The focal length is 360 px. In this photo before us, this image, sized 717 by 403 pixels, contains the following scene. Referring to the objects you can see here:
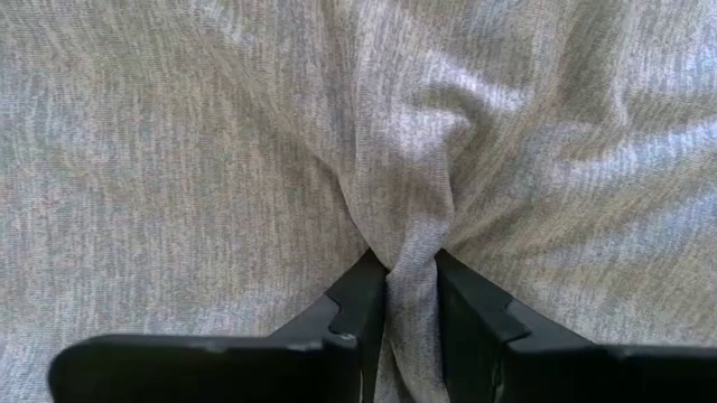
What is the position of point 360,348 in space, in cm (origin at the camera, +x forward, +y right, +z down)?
(5.8, 0.0, 2.3)

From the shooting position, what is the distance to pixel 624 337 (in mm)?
101

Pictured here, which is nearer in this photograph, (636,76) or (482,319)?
(482,319)

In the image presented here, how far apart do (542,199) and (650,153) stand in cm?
3.1

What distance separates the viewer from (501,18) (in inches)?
3.52

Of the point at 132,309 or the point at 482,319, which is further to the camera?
the point at 132,309

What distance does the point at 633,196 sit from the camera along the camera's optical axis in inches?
3.74

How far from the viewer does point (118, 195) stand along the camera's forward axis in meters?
0.097

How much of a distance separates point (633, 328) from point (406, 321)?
66mm

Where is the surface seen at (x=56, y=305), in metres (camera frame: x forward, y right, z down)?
(0.102, -0.086, 0.028)

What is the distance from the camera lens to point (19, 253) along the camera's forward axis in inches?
3.93

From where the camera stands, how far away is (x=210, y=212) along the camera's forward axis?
9.8 centimetres

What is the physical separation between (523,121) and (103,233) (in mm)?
117

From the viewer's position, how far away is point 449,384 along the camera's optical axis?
8.2cm

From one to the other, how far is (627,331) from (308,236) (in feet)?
0.305

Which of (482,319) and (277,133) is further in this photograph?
(277,133)

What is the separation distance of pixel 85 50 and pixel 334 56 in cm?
6.5

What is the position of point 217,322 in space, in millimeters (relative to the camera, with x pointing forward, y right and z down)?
(102, -41, 33)

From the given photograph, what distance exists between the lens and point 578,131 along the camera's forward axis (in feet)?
0.307

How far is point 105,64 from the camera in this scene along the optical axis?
0.093 m
